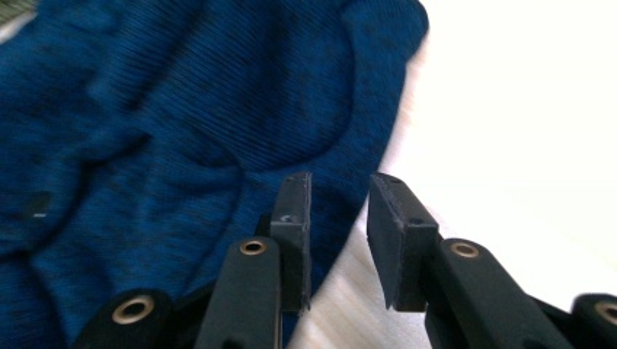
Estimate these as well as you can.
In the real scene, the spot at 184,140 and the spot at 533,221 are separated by 0.147 m, point to point.
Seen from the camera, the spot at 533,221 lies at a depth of 0.129 m.
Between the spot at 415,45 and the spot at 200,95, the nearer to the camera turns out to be the spot at 200,95.
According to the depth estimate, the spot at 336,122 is 0.139 m from the camera.
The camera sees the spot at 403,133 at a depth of 0.147 m.
